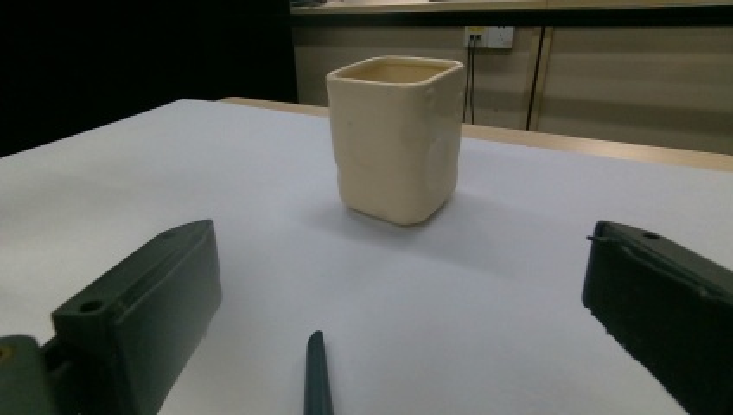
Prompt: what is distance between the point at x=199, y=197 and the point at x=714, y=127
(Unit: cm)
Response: Roughly 146.4 centimeters in a straight line.

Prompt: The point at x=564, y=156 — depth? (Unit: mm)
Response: The camera is 378 millimeters from the point at x=564, y=156.

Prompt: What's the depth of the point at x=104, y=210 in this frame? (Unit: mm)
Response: Looks like 343 millimeters.

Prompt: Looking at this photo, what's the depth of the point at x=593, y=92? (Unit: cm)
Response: 127.1 centimeters.

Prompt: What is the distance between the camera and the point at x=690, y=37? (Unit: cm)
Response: Close to 107.9 centimeters.

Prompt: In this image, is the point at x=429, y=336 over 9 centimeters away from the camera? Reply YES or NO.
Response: YES.

